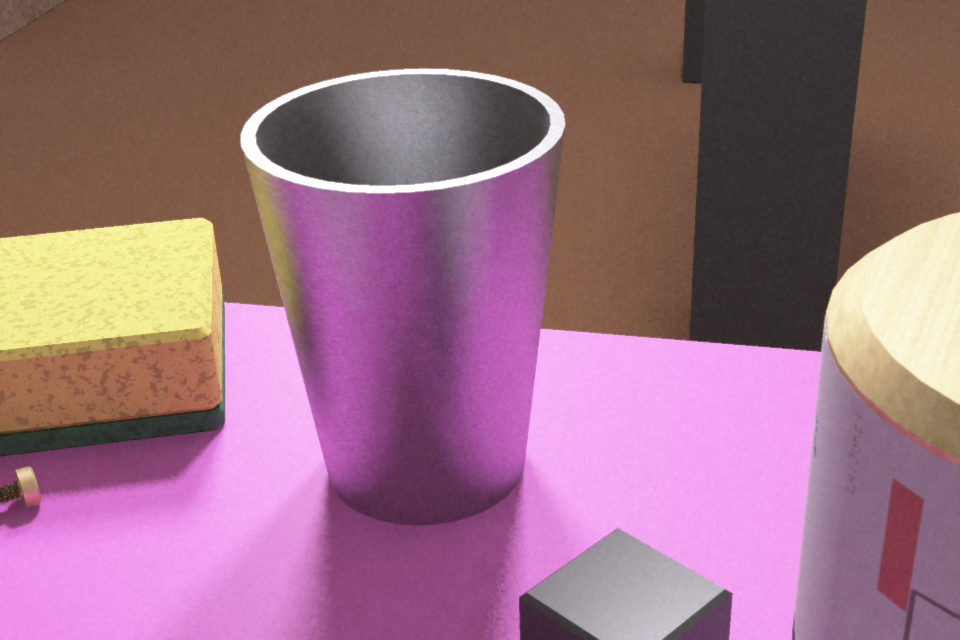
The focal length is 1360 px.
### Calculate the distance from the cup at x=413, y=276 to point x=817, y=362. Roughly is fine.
~14 cm

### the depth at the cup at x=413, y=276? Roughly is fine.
~27 cm

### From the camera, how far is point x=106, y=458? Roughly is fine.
~34 cm

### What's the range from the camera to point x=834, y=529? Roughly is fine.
~18 cm

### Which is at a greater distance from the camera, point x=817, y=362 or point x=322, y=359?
Point x=817, y=362

